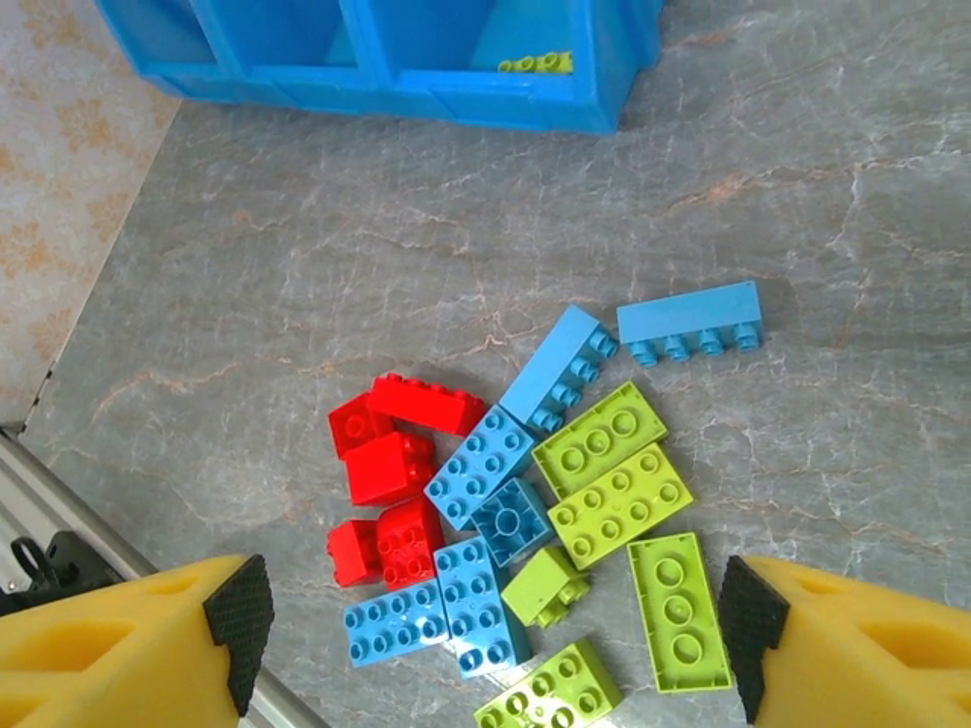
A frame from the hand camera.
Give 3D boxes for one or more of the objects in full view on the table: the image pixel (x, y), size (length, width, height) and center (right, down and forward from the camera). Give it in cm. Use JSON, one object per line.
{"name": "blue toy brick", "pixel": [709, 322], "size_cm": [6.2, 2.7, 3.2], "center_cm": [10.0, -1.5, 28.6]}
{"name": "blue toy brick", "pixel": [486, 637], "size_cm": [6.2, 3.7, 2.3], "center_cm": [0.0, 12.3, 30.4]}
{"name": "blue toy brick", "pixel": [571, 355], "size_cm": [6.3, 2.7, 3.2], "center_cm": [4.2, 0.6, 31.1]}
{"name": "red toy brick", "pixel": [352, 545], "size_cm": [3.3, 2.6, 3.1], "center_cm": [-6.9, 10.9, 34.1]}
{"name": "red toy brick", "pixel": [408, 534], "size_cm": [4.3, 3.6, 2.1], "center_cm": [-3.9, 10.0, 33.3]}
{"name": "red toy brick", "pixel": [393, 467], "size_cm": [4.6, 3.5, 3.2], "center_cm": [-4.9, 6.3, 34.3]}

